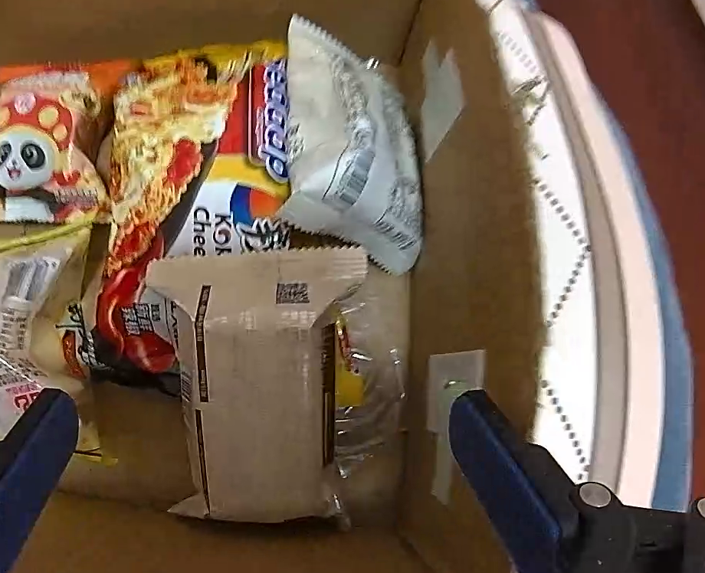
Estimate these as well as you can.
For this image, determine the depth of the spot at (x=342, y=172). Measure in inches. Looks like 6.3 inches.
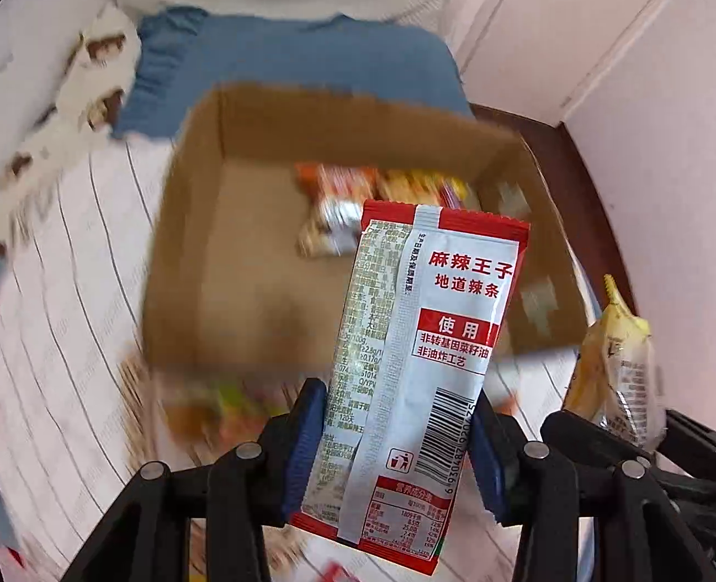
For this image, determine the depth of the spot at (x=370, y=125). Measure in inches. Looks like 12.4 inches.
